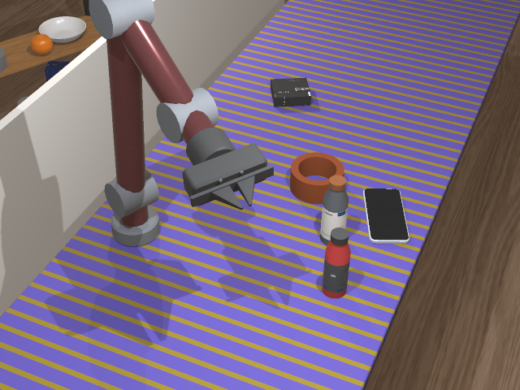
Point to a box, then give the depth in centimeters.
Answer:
(290, 92), 187.8 centimeters

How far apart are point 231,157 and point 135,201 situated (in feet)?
1.032

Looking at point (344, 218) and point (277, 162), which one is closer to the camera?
point (344, 218)

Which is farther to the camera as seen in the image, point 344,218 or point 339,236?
point 344,218

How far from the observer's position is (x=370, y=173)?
169.4 centimetres

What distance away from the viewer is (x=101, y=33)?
4.038 feet

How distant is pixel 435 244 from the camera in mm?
2525

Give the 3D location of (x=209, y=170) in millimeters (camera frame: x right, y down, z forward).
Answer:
(-74, -36, 1194)

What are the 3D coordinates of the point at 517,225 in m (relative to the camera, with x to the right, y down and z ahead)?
(0.812, 0.096, 2.596)

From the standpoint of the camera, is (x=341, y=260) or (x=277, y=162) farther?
(x=277, y=162)

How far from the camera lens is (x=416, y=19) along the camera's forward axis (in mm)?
2215

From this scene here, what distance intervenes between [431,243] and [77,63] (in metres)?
1.290

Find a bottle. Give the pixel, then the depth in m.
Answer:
(336, 264), 1.370 m

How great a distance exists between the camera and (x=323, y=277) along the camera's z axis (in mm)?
1412

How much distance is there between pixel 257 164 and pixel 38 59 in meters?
1.766

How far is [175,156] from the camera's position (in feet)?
5.676

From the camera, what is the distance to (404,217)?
62.10 inches

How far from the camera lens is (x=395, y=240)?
152.7 centimetres

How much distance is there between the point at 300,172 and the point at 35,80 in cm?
187.1
